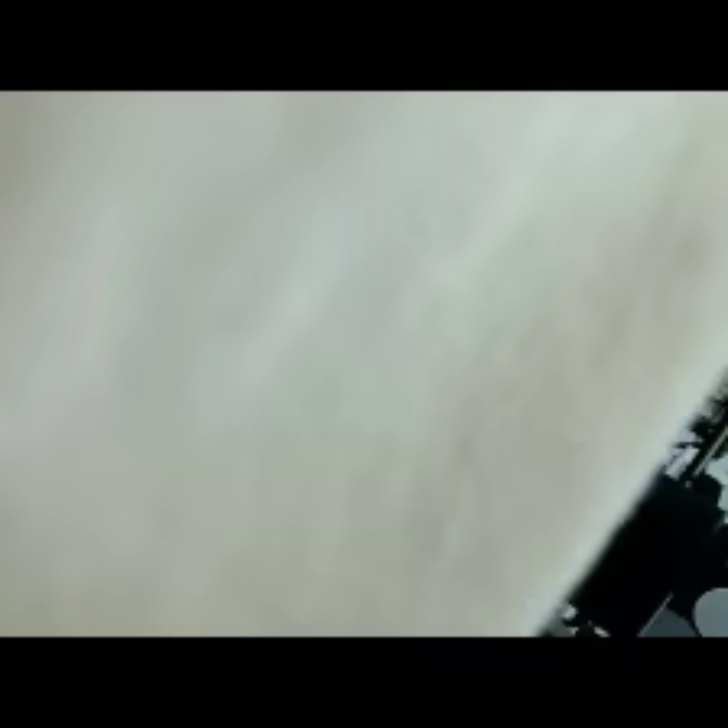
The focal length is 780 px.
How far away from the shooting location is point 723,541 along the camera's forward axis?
606 mm

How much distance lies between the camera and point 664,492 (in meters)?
0.627
